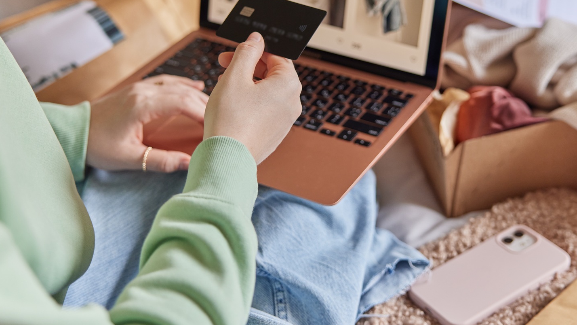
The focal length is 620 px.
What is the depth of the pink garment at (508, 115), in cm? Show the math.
Opposite edges: (456, 141), (548, 118)
Actual size ≈ 11.4 cm
Apparent size = √((548 − 456)² + (141 − 118)²) = 95 px
Depth = focal length × actual size / apparent size = 620 × 11.4 / 95 = 74.4 cm
